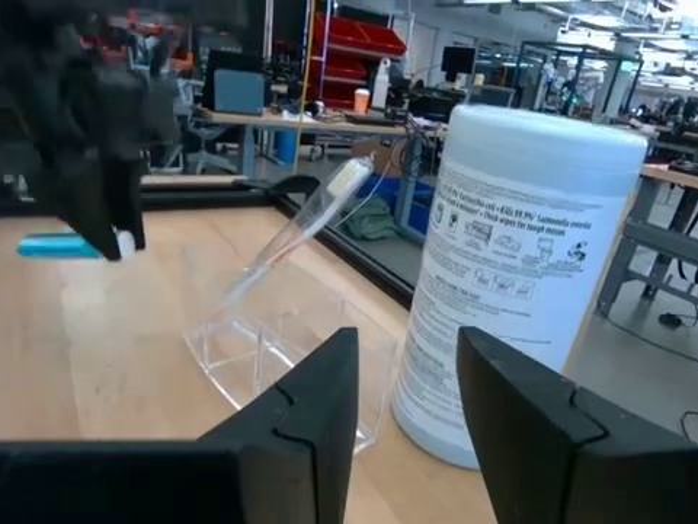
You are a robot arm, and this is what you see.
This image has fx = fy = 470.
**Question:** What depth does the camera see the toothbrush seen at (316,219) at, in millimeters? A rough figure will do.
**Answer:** 359

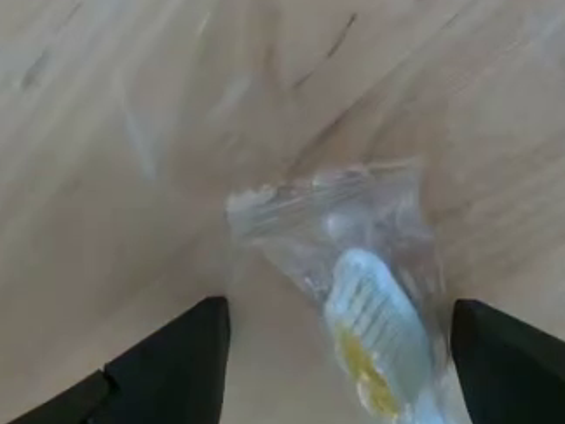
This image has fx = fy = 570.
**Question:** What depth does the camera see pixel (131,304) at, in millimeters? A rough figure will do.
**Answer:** 102

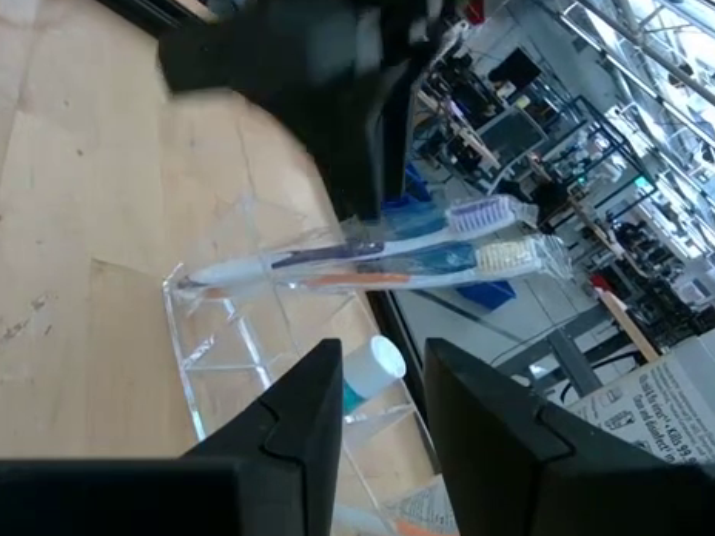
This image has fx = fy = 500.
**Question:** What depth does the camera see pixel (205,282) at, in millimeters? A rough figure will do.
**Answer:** 284

